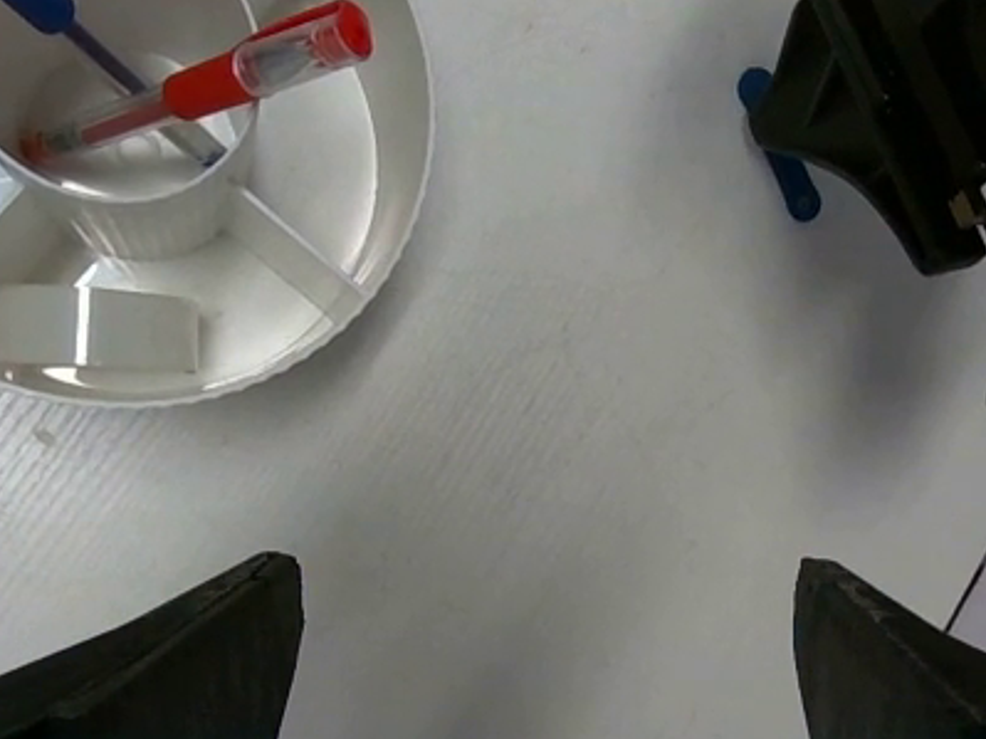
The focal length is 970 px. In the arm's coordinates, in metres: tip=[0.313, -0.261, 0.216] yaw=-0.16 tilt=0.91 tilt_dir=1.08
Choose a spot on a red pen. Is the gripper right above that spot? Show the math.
Red pen: at (324, 40)
Going straight down, the gripper lands at: (347, 496)
Error right in the picture ≈ -0.026 m
Error up in the picture ≈ 0.094 m
Picture right, in the arm's axes = (cos(yaw), sin(yaw)) = (cos(-0.16), sin(-0.16)) = (0.987, -0.159)
Picture up, in the arm's axes = (-sin(yaw), cos(yaw)) = (0.159, 0.987)
Move = error right × picture right + error up × picture up = -0.026 × (0.987, -0.159) + 0.094 × (0.159, 0.987) = (-0.011, 0.097) m
Goal = tip + move = (0.313, -0.261) + (-0.011, 0.097) = (0.302, -0.164) m
Length of the move = √((-0.011)² + 0.097²) = 0.098 m
Lined up (within 0.02 m)? 0.098 ≥ 0.02, so no
